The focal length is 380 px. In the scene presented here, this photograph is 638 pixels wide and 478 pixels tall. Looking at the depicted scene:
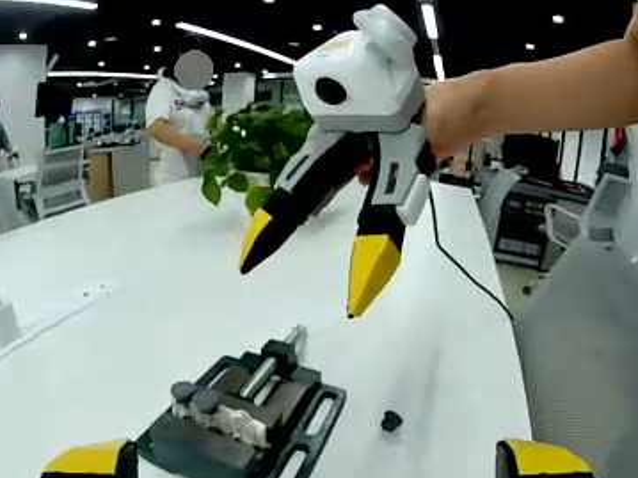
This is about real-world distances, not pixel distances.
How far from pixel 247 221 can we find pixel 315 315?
0.501 metres

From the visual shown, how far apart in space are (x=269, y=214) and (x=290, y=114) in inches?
24.55

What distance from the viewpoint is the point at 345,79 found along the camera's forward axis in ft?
0.729

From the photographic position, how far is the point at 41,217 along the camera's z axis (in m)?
2.576

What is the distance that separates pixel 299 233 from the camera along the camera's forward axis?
2.799 feet

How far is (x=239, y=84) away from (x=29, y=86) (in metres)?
3.564

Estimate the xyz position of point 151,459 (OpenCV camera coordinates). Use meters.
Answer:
(-0.129, 0.165, 0.230)

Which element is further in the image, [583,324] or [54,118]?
[54,118]

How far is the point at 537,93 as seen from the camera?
9.74 inches

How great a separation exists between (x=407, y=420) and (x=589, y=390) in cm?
18.6

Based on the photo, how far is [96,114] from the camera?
545.1 cm

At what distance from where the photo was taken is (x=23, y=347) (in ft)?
1.131

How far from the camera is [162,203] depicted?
3.676 feet

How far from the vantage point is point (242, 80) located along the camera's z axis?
592.8 cm

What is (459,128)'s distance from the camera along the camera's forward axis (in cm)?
26.0

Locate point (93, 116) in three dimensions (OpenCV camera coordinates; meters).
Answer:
(-3.829, -2.240, 5.412)

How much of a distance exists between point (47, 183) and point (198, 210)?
2.576m

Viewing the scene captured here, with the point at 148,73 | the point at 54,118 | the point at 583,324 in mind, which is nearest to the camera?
the point at 583,324

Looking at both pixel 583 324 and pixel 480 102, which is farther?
pixel 583 324

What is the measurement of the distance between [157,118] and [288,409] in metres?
1.537

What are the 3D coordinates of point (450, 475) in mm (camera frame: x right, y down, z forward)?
(106, 182, 240)

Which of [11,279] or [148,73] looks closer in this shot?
[11,279]

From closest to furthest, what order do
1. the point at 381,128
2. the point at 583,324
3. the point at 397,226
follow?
the point at 397,226 < the point at 381,128 < the point at 583,324
